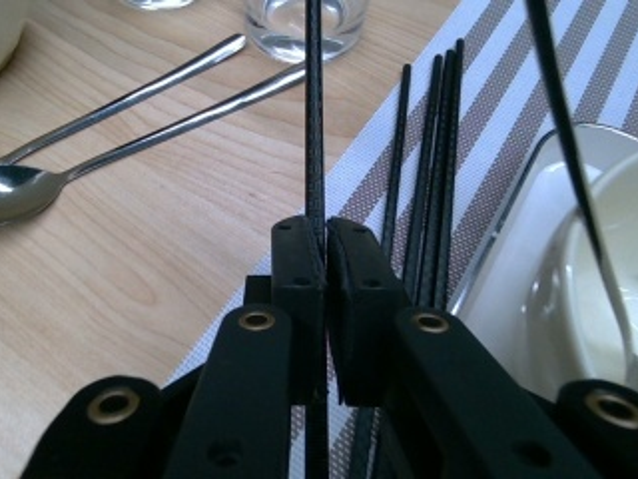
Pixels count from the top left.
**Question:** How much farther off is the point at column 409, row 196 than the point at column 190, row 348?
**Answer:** The distance from the camera to the point at column 409, row 196 exceeds that to the point at column 190, row 348 by 3.9 centimeters.

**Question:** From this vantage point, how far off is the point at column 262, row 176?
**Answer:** From the viewpoint of this photo, the point at column 262, row 176 is 19.5 centimeters away.

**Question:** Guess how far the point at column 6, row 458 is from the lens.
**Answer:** Along the camera's viewing axis, the point at column 6, row 458 is 13.5 centimeters out.

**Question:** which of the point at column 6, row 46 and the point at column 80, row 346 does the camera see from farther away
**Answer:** Ranking the point at column 6, row 46 and the point at column 80, row 346 by depth, the farther comes out as the point at column 6, row 46.

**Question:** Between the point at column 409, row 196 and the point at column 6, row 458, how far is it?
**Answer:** Between the point at column 6, row 458 and the point at column 409, row 196, the distance is 18.2 centimeters.

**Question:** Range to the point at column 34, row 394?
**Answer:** Seen from the camera, the point at column 34, row 394 lies at a depth of 14.5 centimeters.

